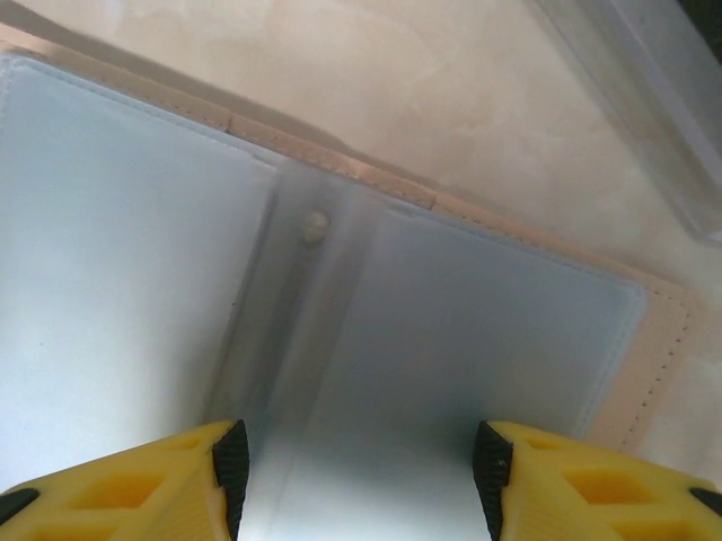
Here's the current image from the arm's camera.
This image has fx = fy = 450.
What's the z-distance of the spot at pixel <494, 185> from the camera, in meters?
0.088
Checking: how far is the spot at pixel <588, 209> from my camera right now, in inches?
3.4
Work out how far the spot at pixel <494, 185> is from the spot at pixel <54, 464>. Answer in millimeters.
120
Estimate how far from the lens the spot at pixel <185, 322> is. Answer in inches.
3.8
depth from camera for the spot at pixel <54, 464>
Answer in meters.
0.106
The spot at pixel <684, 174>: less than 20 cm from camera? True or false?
true
